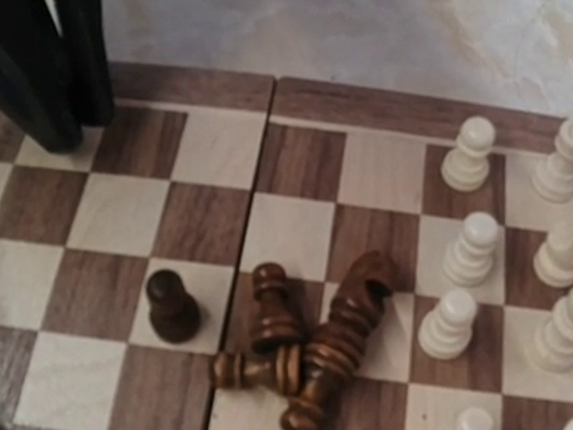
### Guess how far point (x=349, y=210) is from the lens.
~10.1 in

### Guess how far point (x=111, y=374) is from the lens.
~8.9 in

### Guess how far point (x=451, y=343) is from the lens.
~8.7 in

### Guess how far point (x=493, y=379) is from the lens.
~8.9 in

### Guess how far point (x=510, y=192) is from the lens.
~10.3 in

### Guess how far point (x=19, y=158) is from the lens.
~10.6 in

